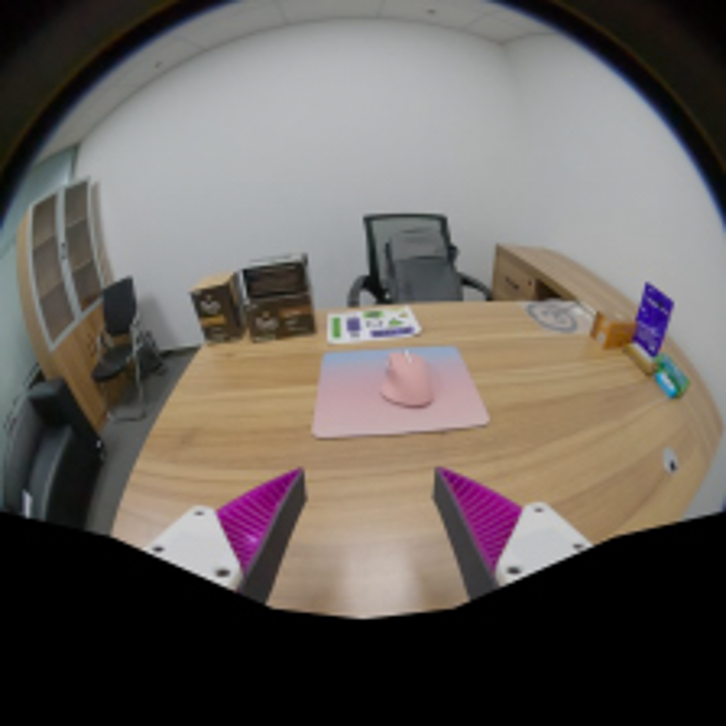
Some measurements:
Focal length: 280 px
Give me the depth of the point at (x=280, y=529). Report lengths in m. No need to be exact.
0.10 m
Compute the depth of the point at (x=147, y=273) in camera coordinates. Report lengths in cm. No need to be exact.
160 cm
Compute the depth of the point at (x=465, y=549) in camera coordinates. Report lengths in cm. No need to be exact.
9 cm
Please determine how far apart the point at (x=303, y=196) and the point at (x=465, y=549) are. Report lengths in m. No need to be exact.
1.80 m
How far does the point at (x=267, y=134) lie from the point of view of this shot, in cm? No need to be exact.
120 cm
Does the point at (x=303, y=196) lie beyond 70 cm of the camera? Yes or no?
yes
